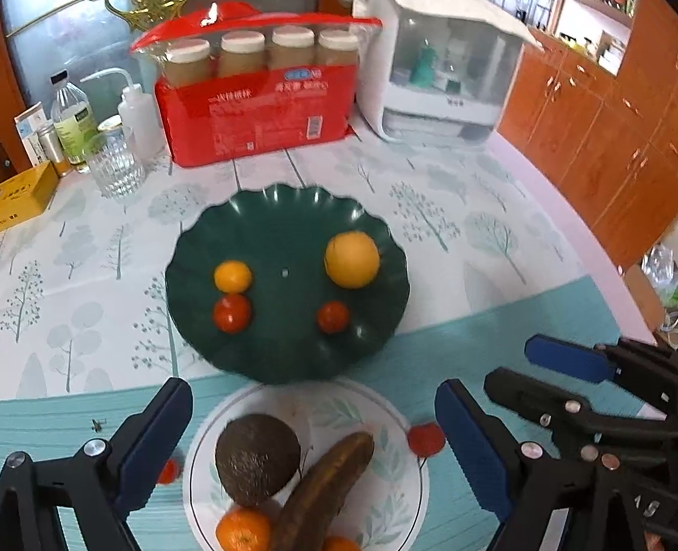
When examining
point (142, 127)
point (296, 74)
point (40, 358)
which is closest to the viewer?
point (40, 358)

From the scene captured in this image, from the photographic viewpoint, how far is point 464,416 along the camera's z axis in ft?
0.292

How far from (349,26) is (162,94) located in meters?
0.267

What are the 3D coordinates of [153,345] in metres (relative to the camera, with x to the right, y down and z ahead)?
(-0.177, 0.066, 0.262)

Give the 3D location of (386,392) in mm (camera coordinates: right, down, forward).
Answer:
(44, 103, 269)

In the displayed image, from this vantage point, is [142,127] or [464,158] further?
[464,158]

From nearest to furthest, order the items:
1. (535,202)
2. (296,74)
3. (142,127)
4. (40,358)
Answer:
(40,358) → (296,74) → (142,127) → (535,202)

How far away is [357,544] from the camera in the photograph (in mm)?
172

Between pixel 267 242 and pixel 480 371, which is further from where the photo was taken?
pixel 267 242

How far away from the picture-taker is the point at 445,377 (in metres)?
0.283

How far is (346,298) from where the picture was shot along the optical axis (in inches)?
12.37

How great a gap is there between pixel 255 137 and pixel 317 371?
344 millimetres

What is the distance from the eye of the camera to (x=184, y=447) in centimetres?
21.4

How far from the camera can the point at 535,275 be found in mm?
380

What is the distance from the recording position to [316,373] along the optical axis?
0.819ft

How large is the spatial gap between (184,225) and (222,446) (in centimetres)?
27.3

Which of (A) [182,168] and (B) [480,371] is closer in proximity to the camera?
(B) [480,371]

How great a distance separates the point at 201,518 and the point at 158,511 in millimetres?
38

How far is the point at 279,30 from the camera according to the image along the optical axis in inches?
12.56

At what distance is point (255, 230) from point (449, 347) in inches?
9.65

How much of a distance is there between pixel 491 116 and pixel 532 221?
0.200m

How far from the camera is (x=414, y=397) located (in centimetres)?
26.9

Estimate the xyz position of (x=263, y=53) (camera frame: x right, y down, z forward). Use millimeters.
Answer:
(-88, -286, 326)
